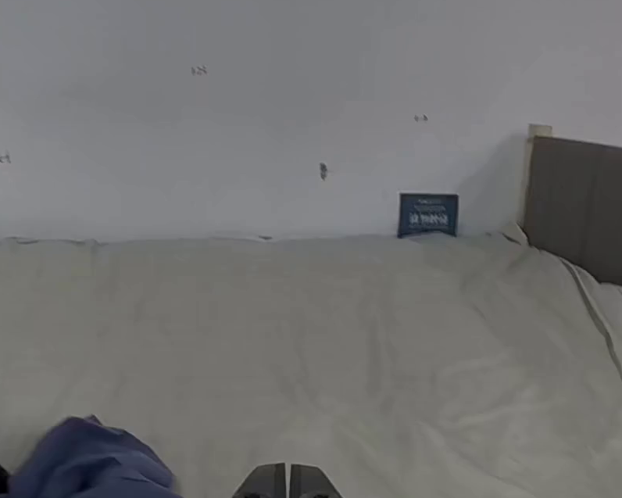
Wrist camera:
Can you tell how far point x=323, y=91 is from the camera? 116.7 cm
Is the distance from the camera to point x=216, y=394 smaller than the distance from the camera to point x=134, y=135? yep
Give me the range from the camera to point x=446, y=66. 116.0 cm
